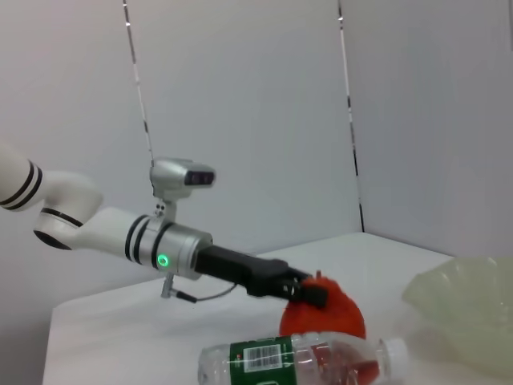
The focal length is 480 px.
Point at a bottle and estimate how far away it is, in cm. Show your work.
Pixel: (310, 358)
Edges: (199, 358), (407, 358)
Size in the image = 407 - 199 = 208 px
Physical size: about 17.9 cm
Depth = focal length * physical size / size in the image = 480 * 17.9 / 208 = 41.3 cm
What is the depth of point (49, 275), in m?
0.814
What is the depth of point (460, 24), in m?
0.655
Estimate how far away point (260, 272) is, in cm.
50.1
